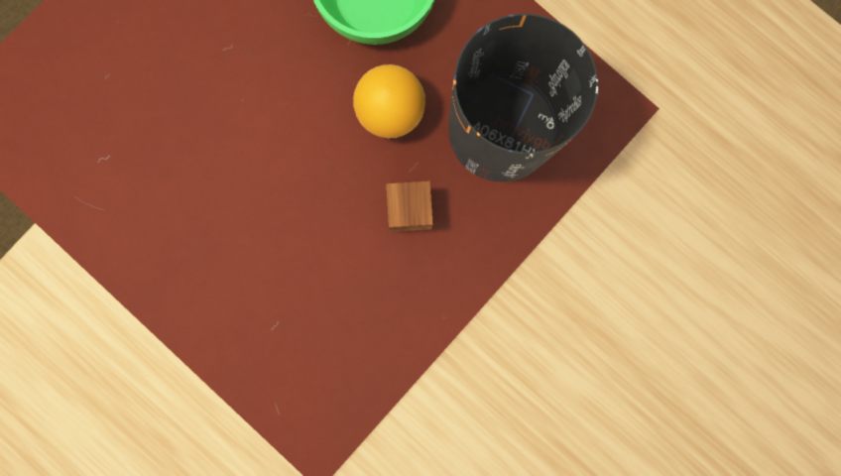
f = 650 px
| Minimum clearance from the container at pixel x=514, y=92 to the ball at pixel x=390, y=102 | 0.020 meters |
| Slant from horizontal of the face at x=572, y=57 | 89° |
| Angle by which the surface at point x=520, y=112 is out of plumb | 90° |
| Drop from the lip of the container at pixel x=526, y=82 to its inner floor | 0.111 meters |
